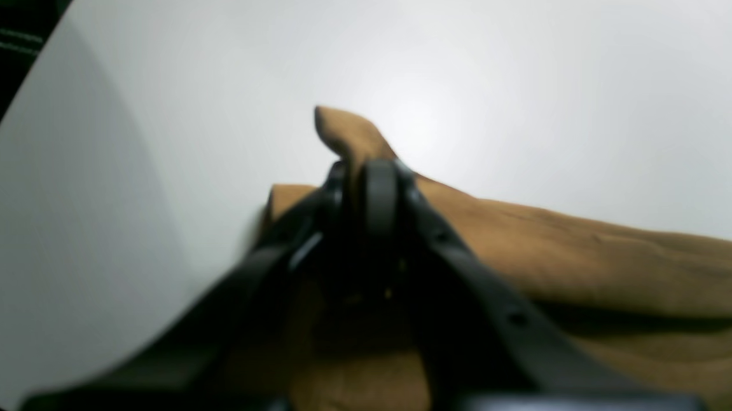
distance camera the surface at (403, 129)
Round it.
around 23cm
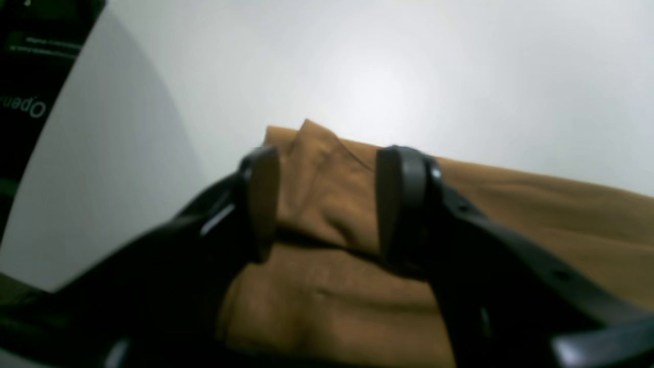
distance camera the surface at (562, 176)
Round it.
around 23cm
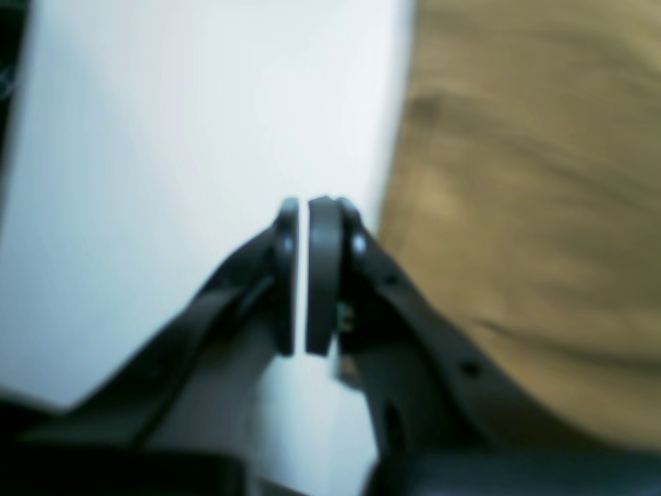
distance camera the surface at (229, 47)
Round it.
around 18cm
